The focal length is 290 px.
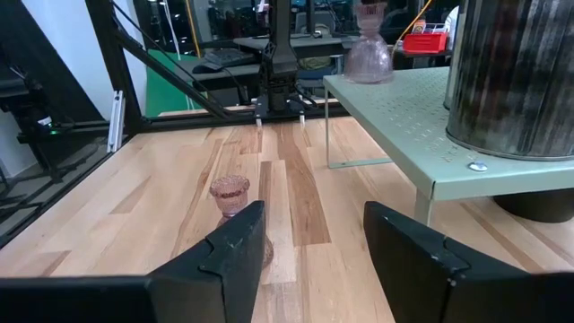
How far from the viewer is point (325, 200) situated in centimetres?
41.0

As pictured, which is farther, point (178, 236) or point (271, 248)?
point (178, 236)

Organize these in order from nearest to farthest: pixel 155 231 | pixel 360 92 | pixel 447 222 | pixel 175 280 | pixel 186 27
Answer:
1. pixel 175 280
2. pixel 360 92
3. pixel 447 222
4. pixel 155 231
5. pixel 186 27

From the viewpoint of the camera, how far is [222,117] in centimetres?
74.2

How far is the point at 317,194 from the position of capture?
42.8cm

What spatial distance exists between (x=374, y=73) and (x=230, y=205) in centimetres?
23.5

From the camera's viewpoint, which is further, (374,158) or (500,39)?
(374,158)

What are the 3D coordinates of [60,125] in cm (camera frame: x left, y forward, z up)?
(59.6, 74.2, 10.0)

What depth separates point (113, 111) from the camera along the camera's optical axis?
2.177ft

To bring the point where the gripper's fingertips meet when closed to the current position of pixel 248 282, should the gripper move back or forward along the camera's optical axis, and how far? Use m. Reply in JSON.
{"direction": "back", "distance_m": 0.030}

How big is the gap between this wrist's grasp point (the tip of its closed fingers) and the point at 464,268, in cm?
5.6

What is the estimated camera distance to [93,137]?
72.7 centimetres

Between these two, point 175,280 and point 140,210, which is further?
point 140,210

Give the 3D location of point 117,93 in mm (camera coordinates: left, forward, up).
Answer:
(405, 673, 164)

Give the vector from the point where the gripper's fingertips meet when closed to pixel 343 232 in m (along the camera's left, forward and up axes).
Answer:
(-0.051, 0.237, -0.063)

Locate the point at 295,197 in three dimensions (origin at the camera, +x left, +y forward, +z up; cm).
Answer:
(-0.5, 42.2, -4.9)

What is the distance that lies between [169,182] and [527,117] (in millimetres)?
477

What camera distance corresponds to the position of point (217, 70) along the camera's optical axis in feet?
3.71

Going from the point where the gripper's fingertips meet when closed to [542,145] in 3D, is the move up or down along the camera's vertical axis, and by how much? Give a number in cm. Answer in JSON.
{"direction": "up", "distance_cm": 2.8}

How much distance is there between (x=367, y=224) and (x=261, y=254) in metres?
0.04

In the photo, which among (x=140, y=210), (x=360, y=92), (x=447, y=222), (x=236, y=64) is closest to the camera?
(x=360, y=92)

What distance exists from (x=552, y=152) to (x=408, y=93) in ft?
0.55

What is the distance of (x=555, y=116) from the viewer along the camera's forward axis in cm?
14.6

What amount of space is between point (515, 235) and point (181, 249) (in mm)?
379

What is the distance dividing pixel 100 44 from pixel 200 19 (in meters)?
3.17

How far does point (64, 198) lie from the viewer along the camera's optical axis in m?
0.47

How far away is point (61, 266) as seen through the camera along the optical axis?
12.93 inches
